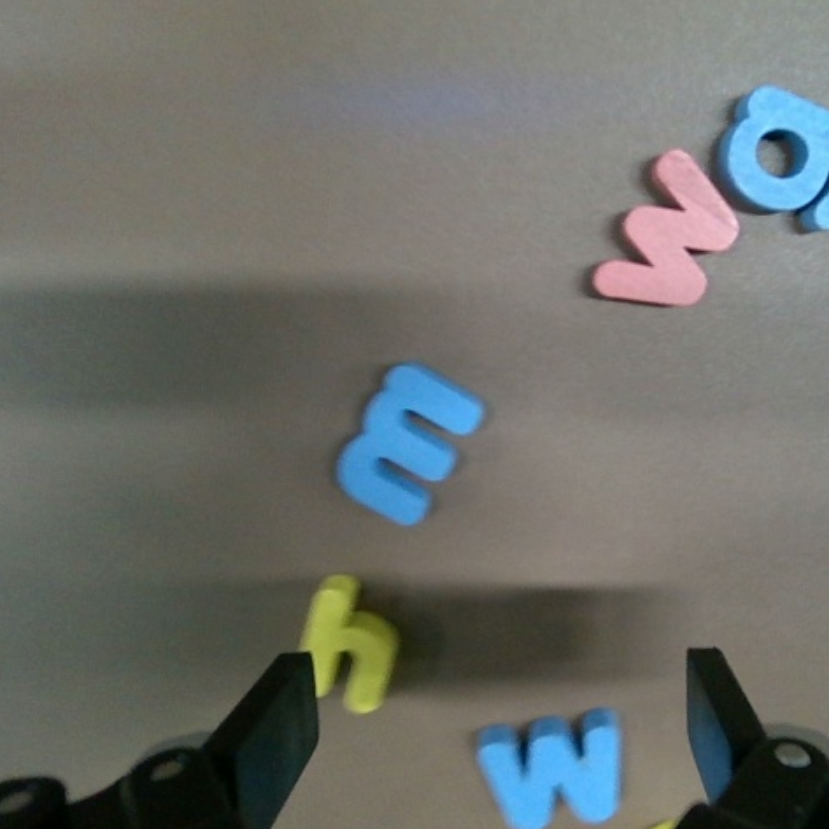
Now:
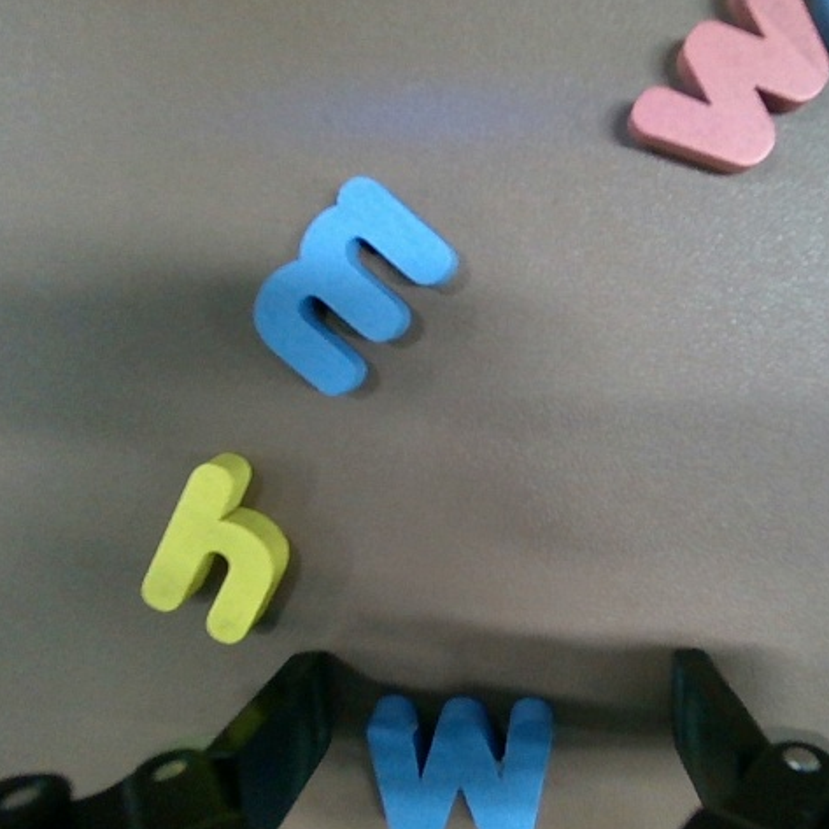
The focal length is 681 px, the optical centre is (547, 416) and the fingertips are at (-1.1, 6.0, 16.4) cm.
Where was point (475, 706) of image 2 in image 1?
[556, 719]
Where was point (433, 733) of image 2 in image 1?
[529, 744]
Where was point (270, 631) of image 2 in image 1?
[397, 695]
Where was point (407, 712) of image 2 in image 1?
[508, 731]
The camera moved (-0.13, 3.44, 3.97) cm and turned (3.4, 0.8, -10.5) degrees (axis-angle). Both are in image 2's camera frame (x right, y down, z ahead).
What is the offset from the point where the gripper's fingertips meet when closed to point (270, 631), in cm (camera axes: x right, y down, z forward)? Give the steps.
Match in image 1: (397, 695)
Lens distortion: small
Without the rotation = (397, 695) rotated by (-3.4, -0.8, 10.5) degrees = (330, 710)
Parallax in y = 710 - 631 = 79 px
Pixels from centre = 710 - 416 = 294 px
Depth = (focal length * move down - pixels from centre * move ahead) / parallax = (681 * 3.44 - 294 * 3.97) / 79 = (2342.64 - 1167.18) / 79 = 1175.46 / 79 = 14.9 cm
Right of the camera = (x - centre x) * depth / focal length = (270 - 547) * 14.9 / 681 = -6.1 cm
Down from the camera = (y - centre y) * depth / focal length = (631 - 416) * 14.9 / 681 = 4.7 cm
From the fingertips = (right, down, depth) - fingertips = (-6.1, 4.7, 14.9) - (-1.1, 6.0, 16.4) = (-5.0, -1.3, -1.5) cm
Between the fingers? maybe
